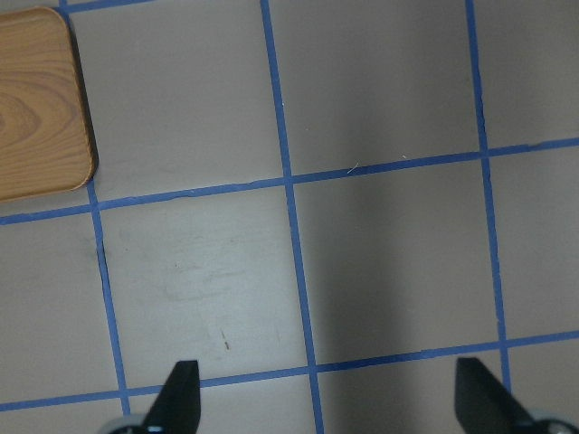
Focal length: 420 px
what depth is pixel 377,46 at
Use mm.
Approx. 504 mm.
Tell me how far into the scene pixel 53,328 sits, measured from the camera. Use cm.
Approx. 52.8 cm.
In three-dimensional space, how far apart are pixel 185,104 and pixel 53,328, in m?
Approx. 0.328 m.
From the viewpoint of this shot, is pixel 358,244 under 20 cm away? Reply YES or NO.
NO.
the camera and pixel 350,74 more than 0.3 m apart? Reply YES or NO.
YES.
